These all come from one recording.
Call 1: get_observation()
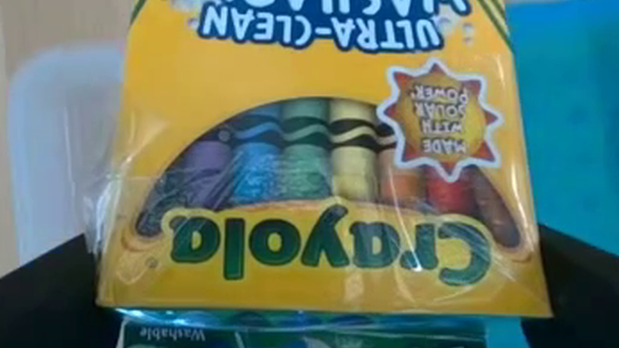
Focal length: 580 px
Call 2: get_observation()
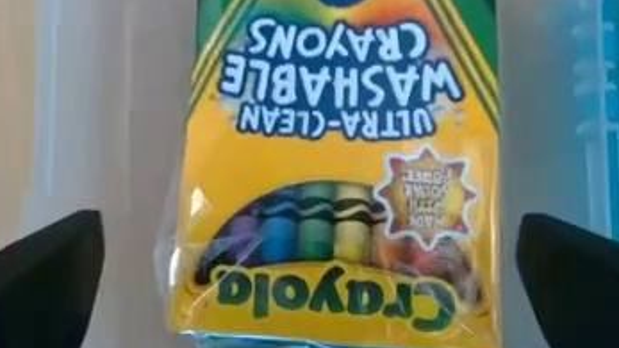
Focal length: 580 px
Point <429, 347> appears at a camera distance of 0.120 metres.
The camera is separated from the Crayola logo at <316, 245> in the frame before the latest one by 0.092 metres.
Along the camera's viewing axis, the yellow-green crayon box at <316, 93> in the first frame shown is 0.099 metres out.
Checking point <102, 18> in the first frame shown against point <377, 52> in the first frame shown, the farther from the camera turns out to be point <102, 18> in the first frame shown.
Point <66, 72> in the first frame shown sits 0.221 metres from the camera.
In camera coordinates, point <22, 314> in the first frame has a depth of 0.066 metres.
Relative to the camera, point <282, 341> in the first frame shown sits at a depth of 0.105 metres.
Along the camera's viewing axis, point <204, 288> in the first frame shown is 0.086 metres out.
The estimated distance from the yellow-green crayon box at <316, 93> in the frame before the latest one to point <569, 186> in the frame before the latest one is 0.170 metres.
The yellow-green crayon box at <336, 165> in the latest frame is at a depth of 0.124 metres.
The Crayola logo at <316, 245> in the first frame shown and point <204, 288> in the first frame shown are 0.019 metres apart.
